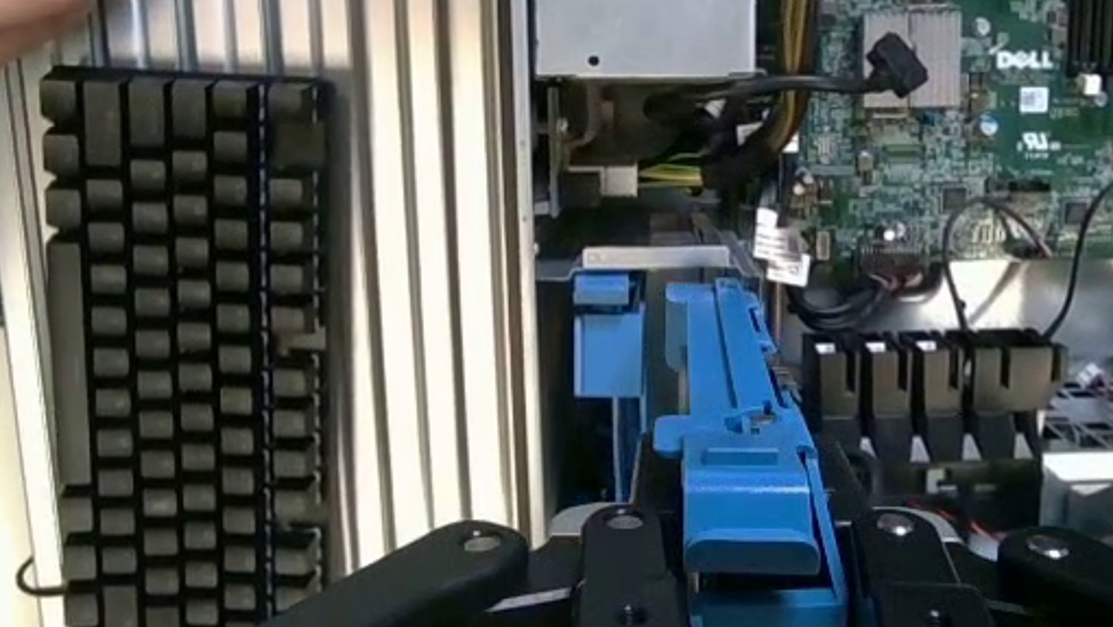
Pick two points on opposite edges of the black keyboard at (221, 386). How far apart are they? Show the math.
Physical size ≈ 12.3 cm
Endpoints: (55, 386), (324, 386)
Size in pixels = 324 − 55 = 269 px
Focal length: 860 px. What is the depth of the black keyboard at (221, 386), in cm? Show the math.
Distance from the camera = focal length × physical size / size in pixels = 860 × 12.3 / 269 = 39.3 cm
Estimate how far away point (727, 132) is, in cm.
39.3
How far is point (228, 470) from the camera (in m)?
0.396
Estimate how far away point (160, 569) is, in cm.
40.4
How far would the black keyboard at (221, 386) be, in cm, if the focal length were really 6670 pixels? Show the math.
Distance from the camera = focal length × physical size / size in pixels = 6670 × 12.3 / 269 = 305.0 cm
